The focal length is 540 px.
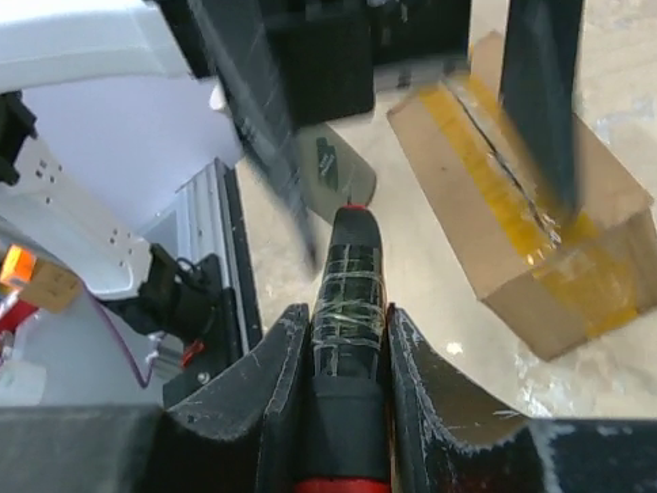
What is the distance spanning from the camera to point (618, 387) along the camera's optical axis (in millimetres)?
375

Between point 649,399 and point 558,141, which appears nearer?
point 558,141

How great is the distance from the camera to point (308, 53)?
0.205 meters

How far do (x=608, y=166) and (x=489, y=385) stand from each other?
0.691 ft

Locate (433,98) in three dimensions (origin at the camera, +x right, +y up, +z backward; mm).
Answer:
(84, 118, -422)

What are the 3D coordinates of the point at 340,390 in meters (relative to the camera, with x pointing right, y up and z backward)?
(0.002, -0.029, -0.106)

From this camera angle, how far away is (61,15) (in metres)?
0.288

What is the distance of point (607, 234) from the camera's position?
0.969ft

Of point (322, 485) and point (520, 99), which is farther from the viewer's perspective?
point (520, 99)

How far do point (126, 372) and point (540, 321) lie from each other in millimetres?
611

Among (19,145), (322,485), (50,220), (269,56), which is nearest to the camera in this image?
(322,485)

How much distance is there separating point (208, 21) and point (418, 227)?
0.416m

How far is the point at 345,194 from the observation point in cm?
59.1

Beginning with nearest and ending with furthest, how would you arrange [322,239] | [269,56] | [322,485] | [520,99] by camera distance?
[322,485], [269,56], [520,99], [322,239]

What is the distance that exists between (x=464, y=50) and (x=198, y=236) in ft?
2.096

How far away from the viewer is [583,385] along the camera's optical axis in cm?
39.0

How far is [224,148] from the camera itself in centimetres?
85.0

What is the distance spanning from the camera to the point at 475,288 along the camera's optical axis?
0.326 metres

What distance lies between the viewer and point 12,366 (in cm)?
92.4

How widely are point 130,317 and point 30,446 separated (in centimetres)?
60.9

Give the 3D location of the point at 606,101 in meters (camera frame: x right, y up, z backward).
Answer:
(0.260, 0.136, -0.486)

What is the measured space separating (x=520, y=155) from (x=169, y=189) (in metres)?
0.665

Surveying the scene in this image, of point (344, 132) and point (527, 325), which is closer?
point (527, 325)
